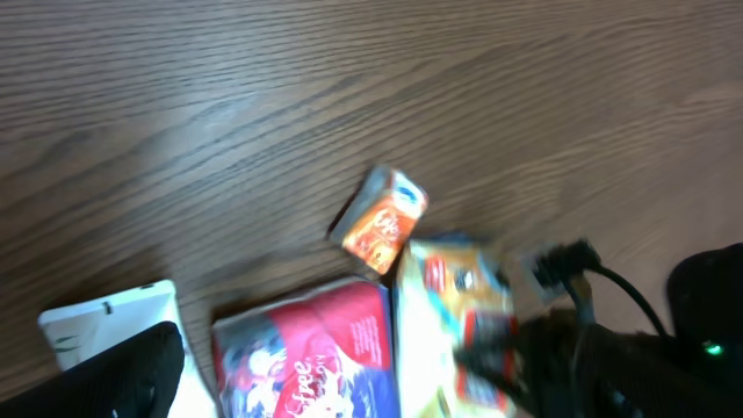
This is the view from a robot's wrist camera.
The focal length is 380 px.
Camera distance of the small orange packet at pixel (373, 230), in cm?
29.2 cm.
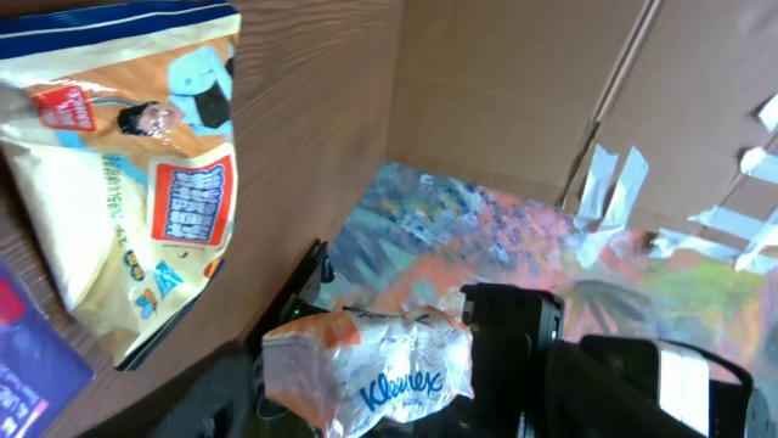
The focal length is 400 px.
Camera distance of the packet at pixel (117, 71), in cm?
15.6 cm.
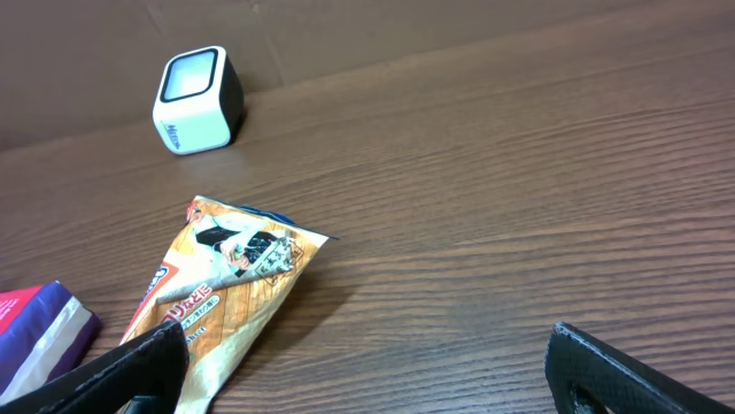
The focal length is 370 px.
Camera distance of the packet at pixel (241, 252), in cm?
21.6 cm.
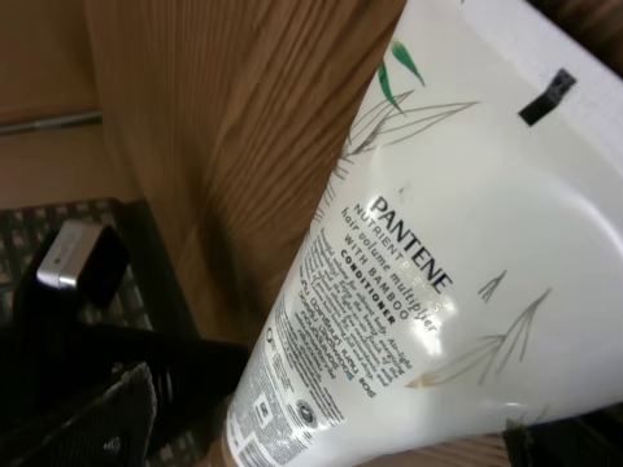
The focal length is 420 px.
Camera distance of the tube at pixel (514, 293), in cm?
6.7 cm.
